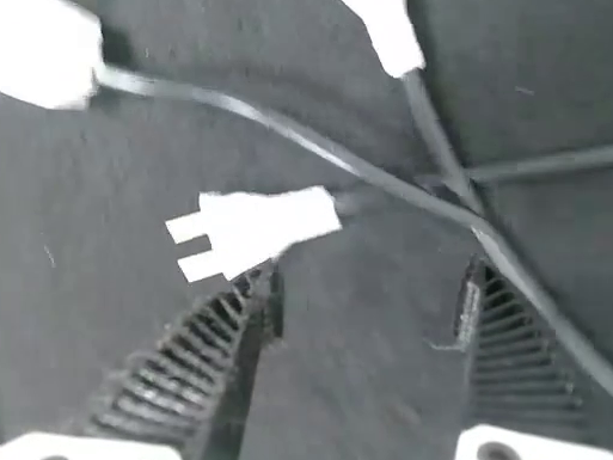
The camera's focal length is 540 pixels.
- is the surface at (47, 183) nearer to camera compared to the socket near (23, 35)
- no
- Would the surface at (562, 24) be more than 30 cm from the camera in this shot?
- no
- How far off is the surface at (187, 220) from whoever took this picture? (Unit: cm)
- 18.3 cm
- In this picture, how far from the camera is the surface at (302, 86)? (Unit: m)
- 0.162 m
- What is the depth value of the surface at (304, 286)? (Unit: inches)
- 6.8 in
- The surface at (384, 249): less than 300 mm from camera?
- yes
